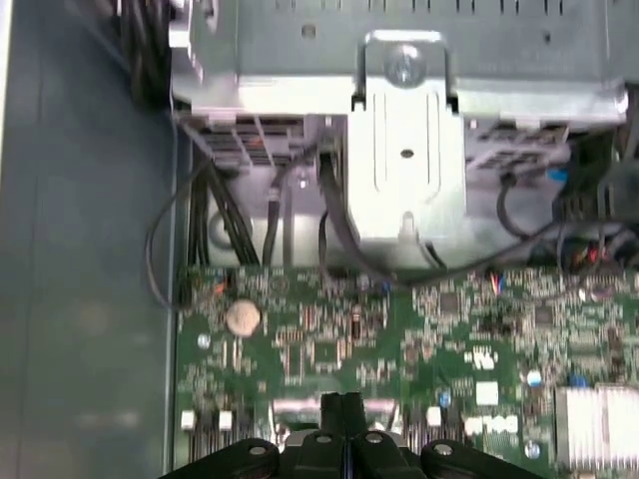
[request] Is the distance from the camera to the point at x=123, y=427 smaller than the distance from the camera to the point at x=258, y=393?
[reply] yes
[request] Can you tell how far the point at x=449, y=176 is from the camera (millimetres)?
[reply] 161 millimeters or so.
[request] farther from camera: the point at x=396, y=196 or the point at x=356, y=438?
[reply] the point at x=396, y=196
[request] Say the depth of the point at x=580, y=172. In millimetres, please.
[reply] It's roughly 186 millimeters from the lens.
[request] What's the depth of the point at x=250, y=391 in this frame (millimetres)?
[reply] The camera is 234 millimeters from the point at x=250, y=391.
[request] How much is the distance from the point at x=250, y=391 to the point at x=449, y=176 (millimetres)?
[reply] Roughly 165 millimeters.
